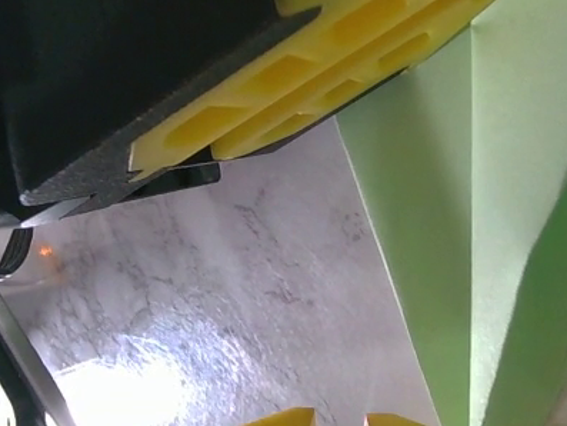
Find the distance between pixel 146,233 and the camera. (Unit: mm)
190
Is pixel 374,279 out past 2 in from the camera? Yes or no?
yes
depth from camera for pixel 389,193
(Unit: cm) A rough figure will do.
11
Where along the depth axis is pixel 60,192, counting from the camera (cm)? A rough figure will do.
6
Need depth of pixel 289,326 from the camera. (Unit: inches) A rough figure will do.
5
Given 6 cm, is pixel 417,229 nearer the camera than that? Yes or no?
no
